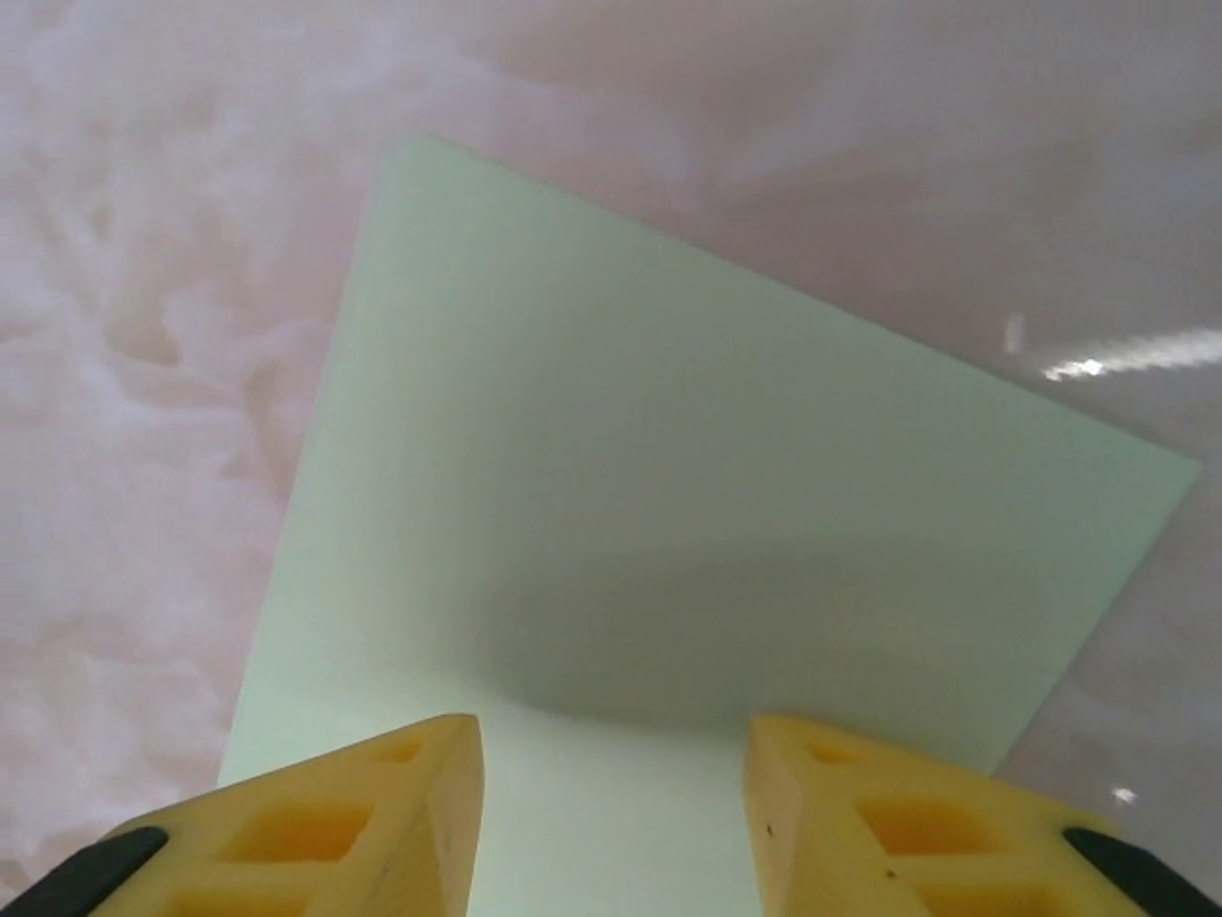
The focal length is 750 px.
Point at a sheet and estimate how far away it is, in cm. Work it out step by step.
Position in the image: (707, 497)
Edges: (303, 463), (1001, 759)
Apparent size = √((1001 − 303)² + (759 − 463)²) = 758 px
Actual size ≈ 9.4 cm
Depth = focal length × actual size / apparent size = 750 × 9.4 / 758 = 9.3 cm
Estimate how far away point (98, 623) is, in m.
0.123
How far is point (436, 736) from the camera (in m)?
0.083
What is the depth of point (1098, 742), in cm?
8.0
